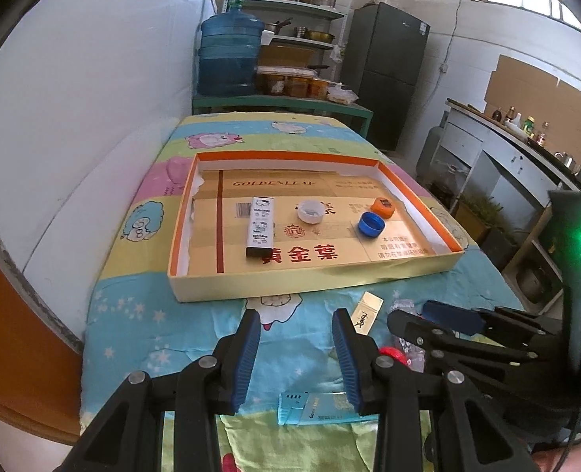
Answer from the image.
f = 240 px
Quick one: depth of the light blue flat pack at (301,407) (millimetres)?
121 mm
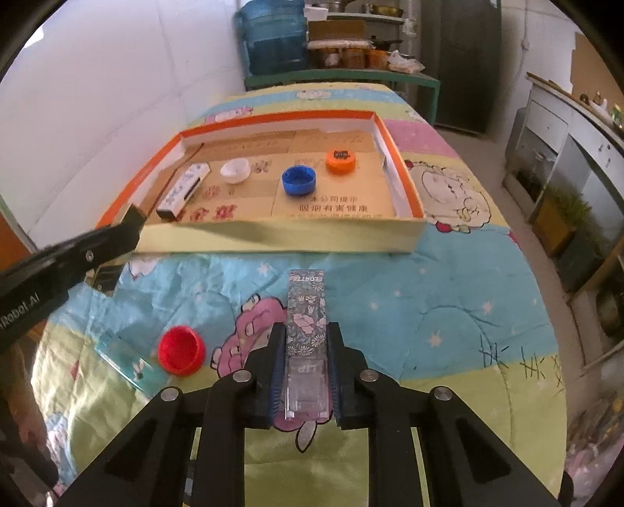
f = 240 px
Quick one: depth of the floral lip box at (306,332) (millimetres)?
114 mm
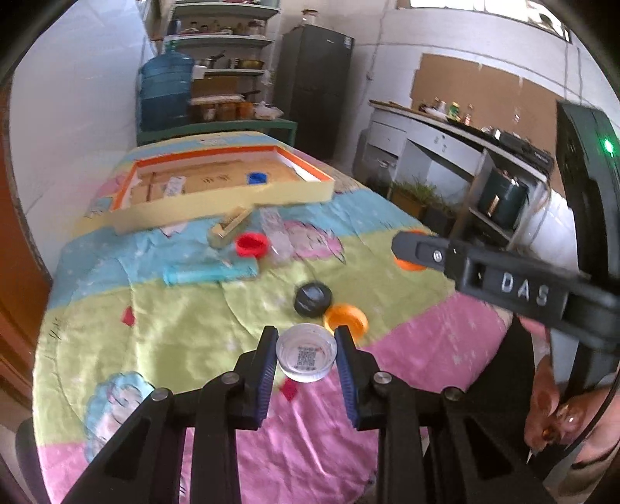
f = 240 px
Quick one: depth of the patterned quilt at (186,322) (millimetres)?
154 mm
